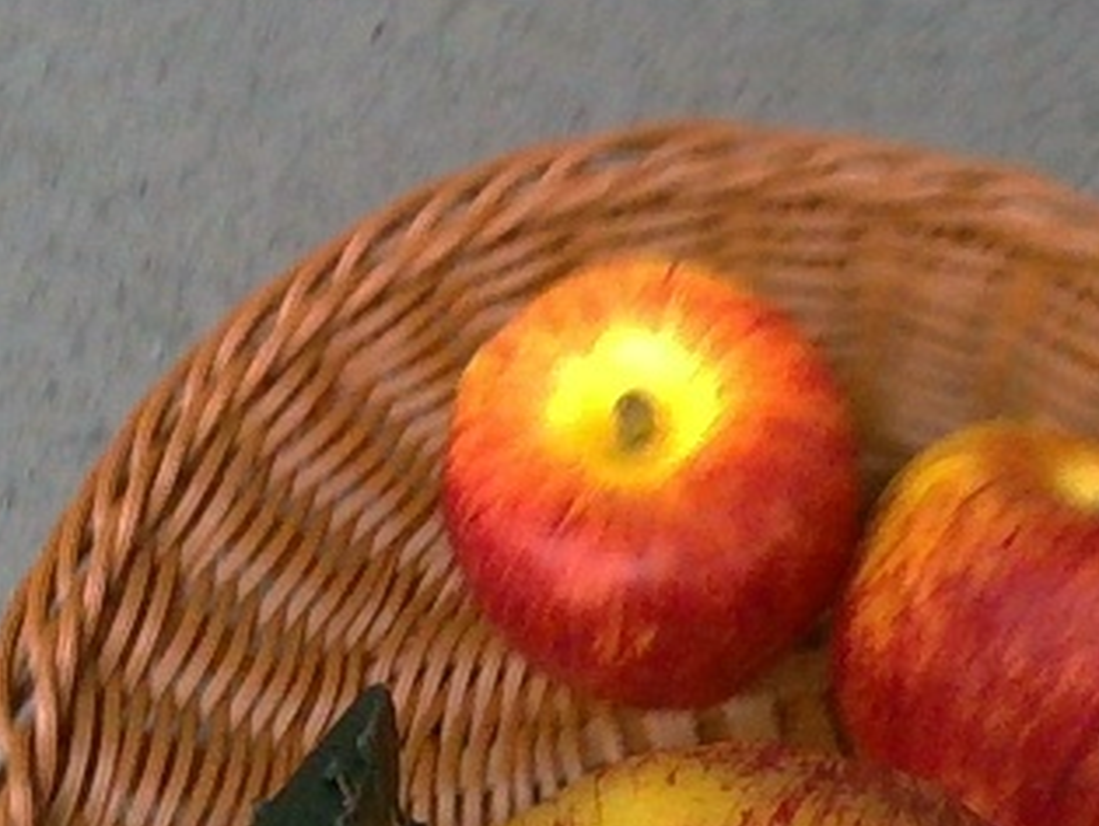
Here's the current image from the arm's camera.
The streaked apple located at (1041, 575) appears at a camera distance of 0.19 m.
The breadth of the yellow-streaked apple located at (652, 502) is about 0.06 m.
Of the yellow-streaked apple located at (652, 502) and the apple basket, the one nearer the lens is the yellow-streaked apple.
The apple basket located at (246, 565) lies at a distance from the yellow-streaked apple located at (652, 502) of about 0.08 m.
